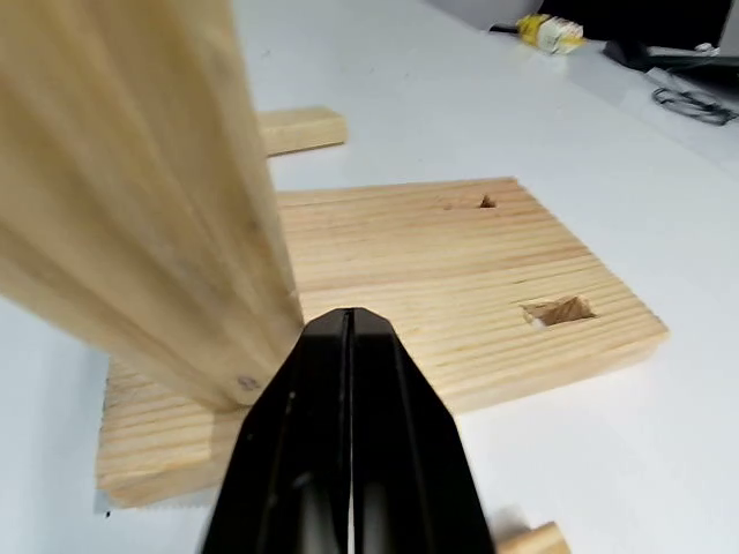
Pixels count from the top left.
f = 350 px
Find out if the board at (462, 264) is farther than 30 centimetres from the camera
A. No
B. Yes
A.
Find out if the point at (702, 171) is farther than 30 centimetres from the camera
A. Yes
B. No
A.
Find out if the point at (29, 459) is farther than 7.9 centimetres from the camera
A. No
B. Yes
B.
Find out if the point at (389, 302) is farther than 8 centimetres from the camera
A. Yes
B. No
A.
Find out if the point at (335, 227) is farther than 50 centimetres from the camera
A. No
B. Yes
A.
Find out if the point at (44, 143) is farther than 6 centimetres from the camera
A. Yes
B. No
B.
